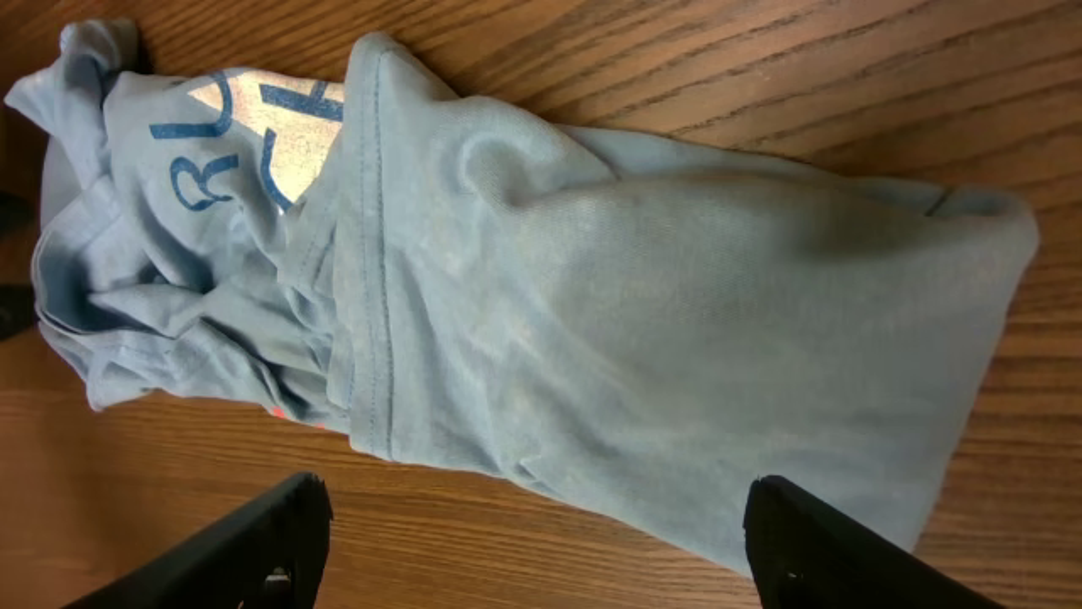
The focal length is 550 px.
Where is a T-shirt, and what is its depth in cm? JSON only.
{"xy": [629, 320], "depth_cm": 18.1}
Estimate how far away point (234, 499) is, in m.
0.35
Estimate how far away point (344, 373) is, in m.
0.23
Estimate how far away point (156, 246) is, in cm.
24.3
